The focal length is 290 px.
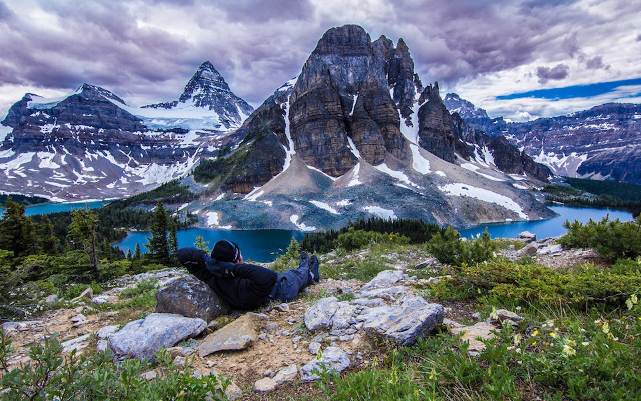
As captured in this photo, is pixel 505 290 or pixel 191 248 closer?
pixel 505 290

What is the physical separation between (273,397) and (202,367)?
1175 millimetres

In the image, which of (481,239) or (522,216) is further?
(522,216)

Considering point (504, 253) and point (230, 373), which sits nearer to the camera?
point (230, 373)

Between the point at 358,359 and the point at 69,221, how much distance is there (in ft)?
326

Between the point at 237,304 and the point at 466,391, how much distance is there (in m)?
4.14

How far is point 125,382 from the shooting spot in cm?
219

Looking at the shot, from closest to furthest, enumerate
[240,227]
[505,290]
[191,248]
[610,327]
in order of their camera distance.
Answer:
[610,327], [505,290], [191,248], [240,227]

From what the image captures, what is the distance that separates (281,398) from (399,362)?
1332mm

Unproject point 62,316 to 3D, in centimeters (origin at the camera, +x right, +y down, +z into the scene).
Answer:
(-551, 246, 620)

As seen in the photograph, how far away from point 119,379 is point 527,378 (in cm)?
343

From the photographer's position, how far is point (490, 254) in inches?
310

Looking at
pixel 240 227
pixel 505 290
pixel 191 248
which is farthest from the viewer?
pixel 240 227

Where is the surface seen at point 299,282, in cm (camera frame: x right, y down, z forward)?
(-49, 195, 691)

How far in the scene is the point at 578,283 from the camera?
4.12 meters

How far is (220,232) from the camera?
222ft

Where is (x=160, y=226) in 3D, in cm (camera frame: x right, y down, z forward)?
(-1524, 250, 2769)

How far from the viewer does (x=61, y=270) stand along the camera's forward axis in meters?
11.1

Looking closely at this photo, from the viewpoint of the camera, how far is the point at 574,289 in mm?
4148

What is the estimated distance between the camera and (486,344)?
8.93 ft

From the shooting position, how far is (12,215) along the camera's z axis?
53.6 feet

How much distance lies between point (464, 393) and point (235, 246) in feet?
15.0

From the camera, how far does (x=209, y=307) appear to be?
16.9 ft
